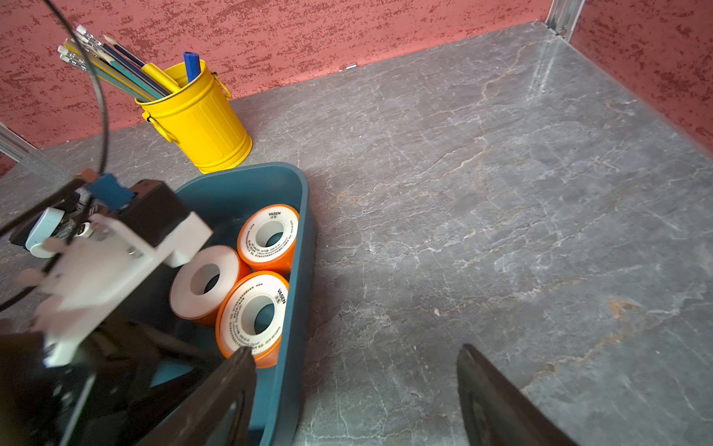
Operator: Must the end effector translate rightward to align with the yellow pen bucket at pixel column 200, row 123? True or false?
Robot: False
Operator: how far forward along the gripper's pointing direction is the yellow pen bucket at pixel column 200, row 123 relative to the finger tips
Round it.
Robot: Approx. 27 centimetres
